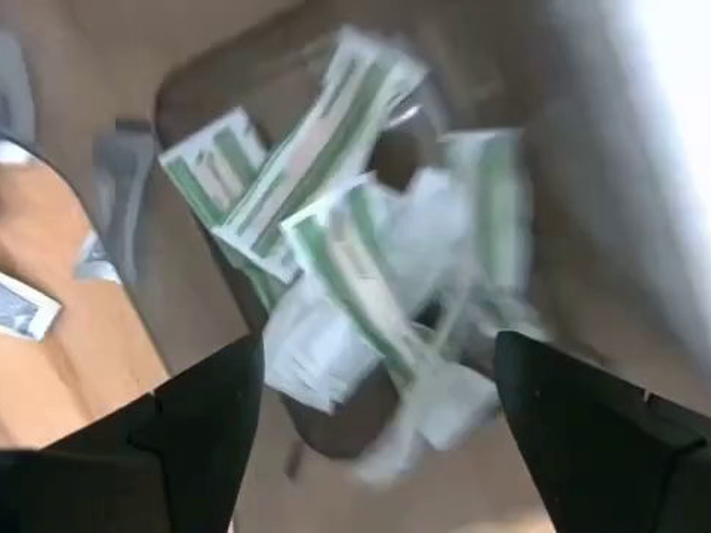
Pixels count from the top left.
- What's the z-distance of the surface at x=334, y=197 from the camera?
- 16.1 cm
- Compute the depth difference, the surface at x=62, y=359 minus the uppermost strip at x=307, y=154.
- 4.1 cm
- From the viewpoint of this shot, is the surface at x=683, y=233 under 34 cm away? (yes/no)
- yes
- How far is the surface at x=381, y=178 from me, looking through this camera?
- 17.9 cm
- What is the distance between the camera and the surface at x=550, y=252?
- 18.2 cm
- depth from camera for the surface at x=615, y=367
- 19.0 cm
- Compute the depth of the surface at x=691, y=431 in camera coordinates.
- 6.4 cm
